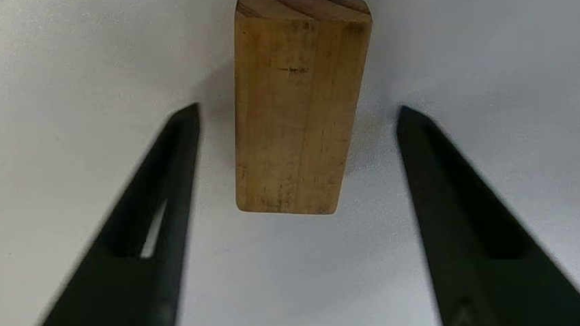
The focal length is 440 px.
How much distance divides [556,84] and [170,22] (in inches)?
4.93

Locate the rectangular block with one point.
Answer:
[300, 104]

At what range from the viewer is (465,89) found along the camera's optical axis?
148 mm

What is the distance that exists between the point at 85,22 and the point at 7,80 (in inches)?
1.44

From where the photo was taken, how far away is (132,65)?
0.452 ft

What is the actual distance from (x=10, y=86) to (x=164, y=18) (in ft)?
0.197

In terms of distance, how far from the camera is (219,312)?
21.3 centimetres

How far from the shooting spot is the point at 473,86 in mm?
148

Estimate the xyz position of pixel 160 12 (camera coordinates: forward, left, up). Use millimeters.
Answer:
(128, 39, 45)

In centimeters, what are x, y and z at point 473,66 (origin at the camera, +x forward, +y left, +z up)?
(14.3, -5.8, 3.1)

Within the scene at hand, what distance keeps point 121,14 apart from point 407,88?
94 mm

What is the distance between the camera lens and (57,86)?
0.141 meters

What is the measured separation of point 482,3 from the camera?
0.431 feet

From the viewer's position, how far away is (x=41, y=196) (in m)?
0.168

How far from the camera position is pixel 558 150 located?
0.164 m

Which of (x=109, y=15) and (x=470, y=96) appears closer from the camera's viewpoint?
(x=109, y=15)
